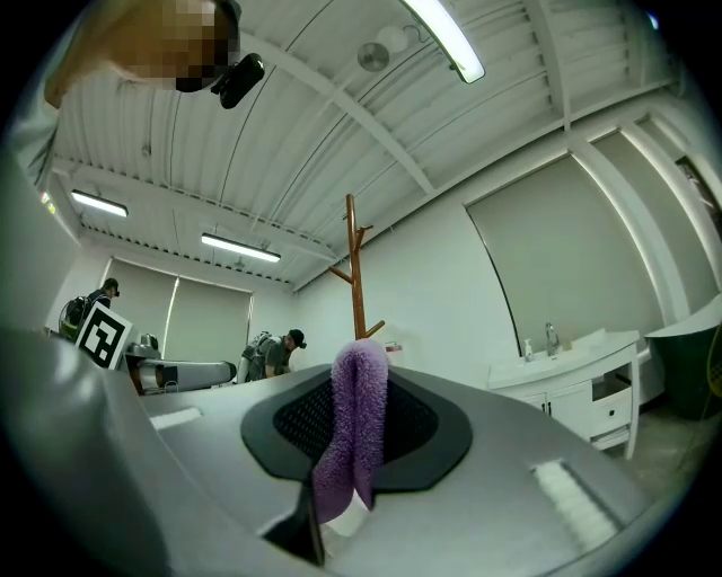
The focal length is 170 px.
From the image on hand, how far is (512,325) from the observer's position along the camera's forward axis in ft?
3.709

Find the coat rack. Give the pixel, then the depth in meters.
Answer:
(354,265), 0.547 meters

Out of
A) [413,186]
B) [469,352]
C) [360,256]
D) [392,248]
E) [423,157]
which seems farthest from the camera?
[360,256]

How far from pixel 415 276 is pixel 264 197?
206.1 centimetres

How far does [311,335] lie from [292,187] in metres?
2.564

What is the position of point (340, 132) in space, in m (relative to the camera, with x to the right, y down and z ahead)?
(-0.197, -1.375, 1.249)

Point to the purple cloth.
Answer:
(355, 434)

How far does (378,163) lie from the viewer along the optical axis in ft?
5.246

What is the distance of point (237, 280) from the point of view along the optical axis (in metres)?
3.243

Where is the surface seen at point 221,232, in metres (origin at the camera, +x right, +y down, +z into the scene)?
(-2.175, -0.785, 2.158)

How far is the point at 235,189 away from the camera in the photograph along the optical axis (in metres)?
1.598

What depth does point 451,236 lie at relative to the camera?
170.3 centimetres

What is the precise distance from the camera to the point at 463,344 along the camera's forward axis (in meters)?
1.393

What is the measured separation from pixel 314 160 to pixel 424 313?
6.461 ft

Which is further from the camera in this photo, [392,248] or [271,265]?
[271,265]

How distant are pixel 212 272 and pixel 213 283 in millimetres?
241

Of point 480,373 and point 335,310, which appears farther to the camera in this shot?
point 335,310

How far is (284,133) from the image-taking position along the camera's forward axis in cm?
117.5

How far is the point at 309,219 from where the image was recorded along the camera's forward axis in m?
2.253
